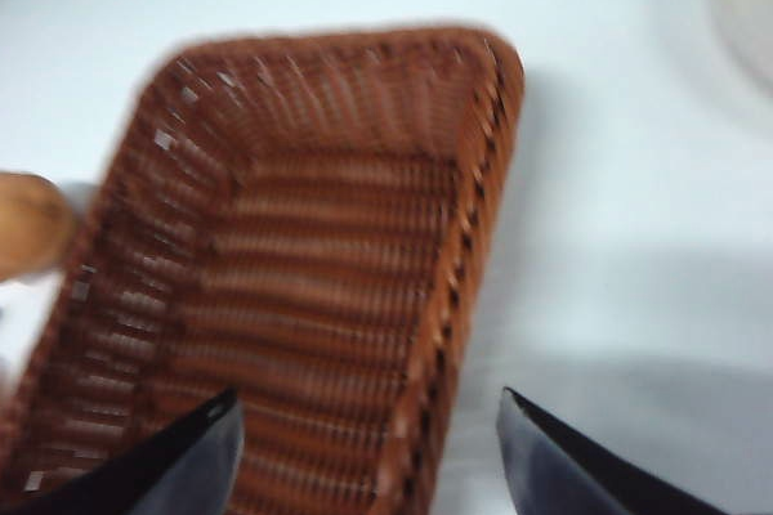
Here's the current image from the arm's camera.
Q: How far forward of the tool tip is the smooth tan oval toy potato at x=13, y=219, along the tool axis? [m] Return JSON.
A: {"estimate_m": 0.194}
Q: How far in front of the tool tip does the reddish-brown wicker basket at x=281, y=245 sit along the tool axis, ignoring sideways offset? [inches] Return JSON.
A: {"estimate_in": 7.2}
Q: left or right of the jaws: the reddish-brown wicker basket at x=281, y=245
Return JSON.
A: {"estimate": "left"}
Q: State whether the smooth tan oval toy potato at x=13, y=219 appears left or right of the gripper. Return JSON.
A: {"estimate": "left"}
